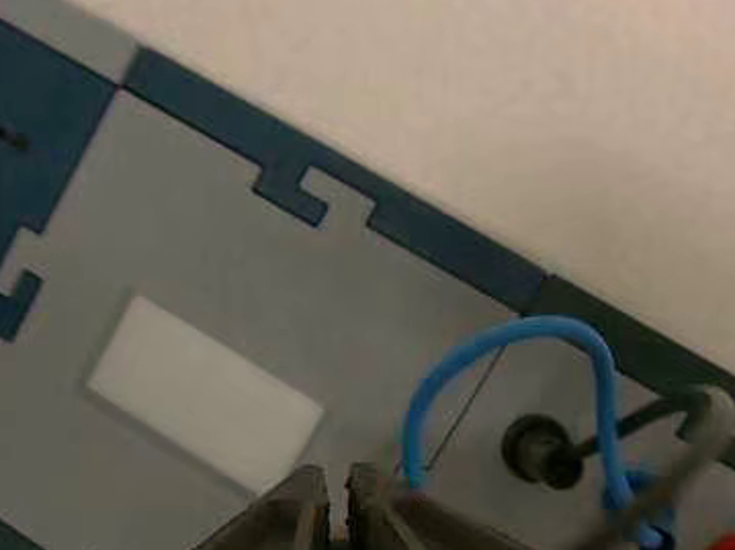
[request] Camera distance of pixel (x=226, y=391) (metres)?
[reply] 0.186 m
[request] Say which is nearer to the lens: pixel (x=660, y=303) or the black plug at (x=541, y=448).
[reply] The black plug at (x=541, y=448)
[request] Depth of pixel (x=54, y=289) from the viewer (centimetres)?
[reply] 19.0 cm
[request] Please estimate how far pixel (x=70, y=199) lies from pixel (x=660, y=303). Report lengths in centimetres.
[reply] 17.0 cm
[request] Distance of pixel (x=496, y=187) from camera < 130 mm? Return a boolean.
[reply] False
